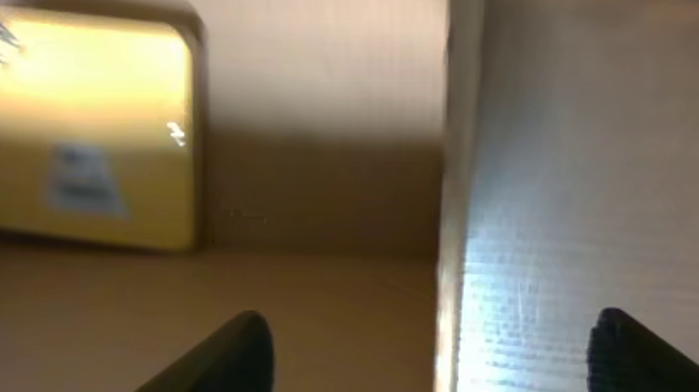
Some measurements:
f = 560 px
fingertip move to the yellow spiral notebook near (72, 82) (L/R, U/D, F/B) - Left by 0.12 metres; up by 0.01 metres; forward by 0.11 metres
